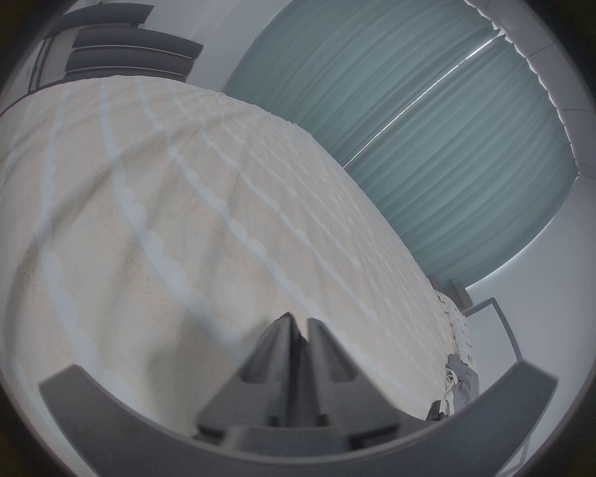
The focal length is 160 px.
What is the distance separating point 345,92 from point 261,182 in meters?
1.367

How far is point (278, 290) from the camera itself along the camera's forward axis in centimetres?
14.8

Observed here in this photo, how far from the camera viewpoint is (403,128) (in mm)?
924

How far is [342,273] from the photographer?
0.240 m

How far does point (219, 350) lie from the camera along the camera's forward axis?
87 mm

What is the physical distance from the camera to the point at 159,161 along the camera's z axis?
0.132 metres

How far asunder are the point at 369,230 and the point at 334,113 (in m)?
1.163

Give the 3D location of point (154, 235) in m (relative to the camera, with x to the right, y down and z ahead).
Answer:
(-0.109, -0.002, 0.098)

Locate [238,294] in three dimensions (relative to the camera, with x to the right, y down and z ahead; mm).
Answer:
(-47, 44, 121)

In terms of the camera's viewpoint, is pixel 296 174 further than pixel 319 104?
No

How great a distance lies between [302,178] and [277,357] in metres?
0.355

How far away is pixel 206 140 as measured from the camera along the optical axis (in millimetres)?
208

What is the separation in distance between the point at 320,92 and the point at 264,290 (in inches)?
61.85

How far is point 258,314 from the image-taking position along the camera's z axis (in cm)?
12.2

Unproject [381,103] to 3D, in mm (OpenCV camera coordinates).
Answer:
(624, -1016, 904)

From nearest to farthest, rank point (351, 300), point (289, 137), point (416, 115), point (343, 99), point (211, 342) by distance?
point (211, 342) < point (351, 300) < point (289, 137) < point (416, 115) < point (343, 99)

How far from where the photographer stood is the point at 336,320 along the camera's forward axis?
0.175 meters

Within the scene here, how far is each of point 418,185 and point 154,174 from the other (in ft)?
4.898

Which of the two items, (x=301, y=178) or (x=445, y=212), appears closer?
(x=301, y=178)

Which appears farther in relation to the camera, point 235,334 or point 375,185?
point 375,185

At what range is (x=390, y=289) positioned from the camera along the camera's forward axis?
0.347 meters

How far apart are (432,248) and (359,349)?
1.563 meters

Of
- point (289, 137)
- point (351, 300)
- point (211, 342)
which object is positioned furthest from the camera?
point (289, 137)
